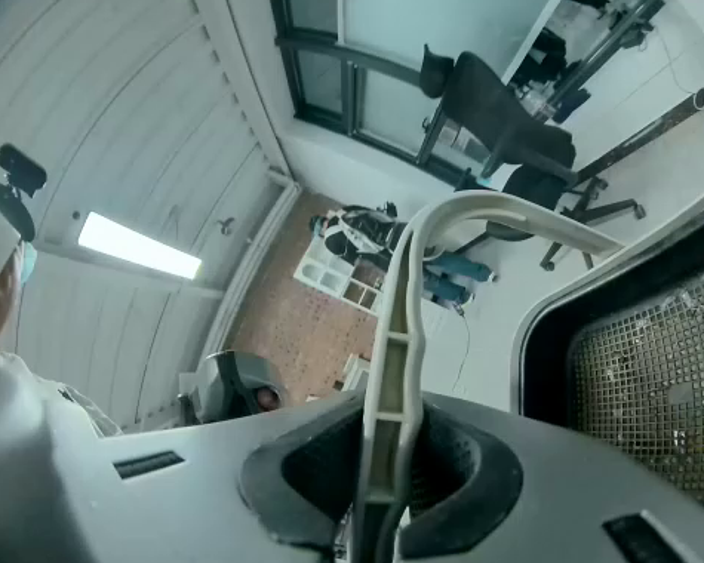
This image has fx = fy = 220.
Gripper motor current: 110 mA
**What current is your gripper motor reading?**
Your gripper motor current reads 110 mA.

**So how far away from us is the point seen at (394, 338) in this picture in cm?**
Roughly 9 cm.

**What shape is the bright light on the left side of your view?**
A long rectangle.

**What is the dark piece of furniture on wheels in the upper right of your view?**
It is a black office chair.

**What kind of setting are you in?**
You are indoors, in a room with white walls and a pale floor.

